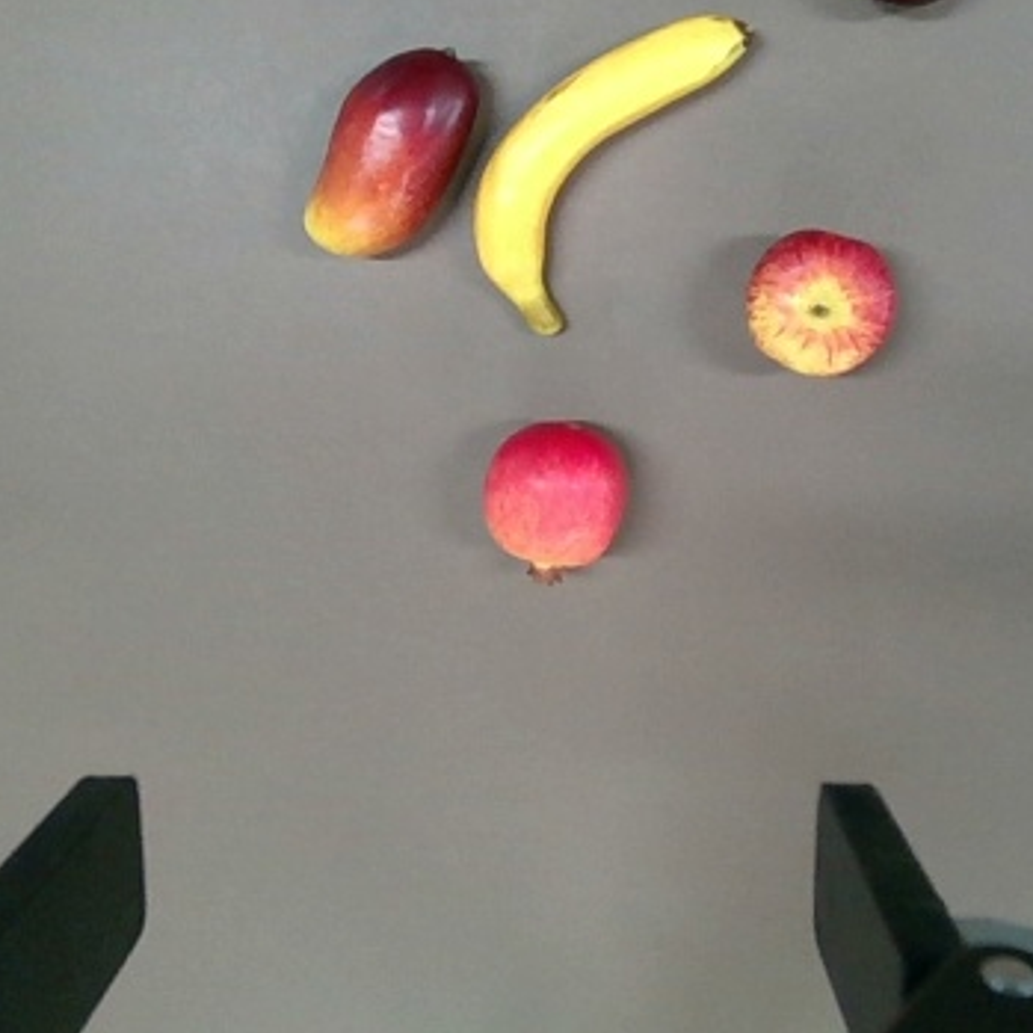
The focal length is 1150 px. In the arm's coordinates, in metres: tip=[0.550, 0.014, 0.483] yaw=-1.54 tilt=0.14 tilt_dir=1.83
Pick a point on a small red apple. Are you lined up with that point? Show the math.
Small red apple: pixel (821, 294)
Going straight down, the gripper lands at: (650, 416)
Offset right in the picture ≈ 0.087 m
Offset up in the picture ≈ 0.068 m
Picture right, in the arm's axes = (cos(yaw), sin(yaw)) = (cos(-1.54), sin(-1.54)) = (0.031, -1.000)
Picture up, in the arm's axes = (-sin(yaw), cos(yaw)) = (1.000, 0.031)
Move = offset right · picture right + offset up · picture up = 0.087 · (0.031, -1.000) + 0.068 · (1.000, 0.031) = (0.071, -0.085) m
New position = tip + move = (0.550, 0.014) + (0.071, -0.085) = (0.621, -0.071) m
Distance to move = √(0.071² + (-0.085)²) = 0.111 m
Lined up (within 0.02 m)? 0.111 ≥ 0.02, so no
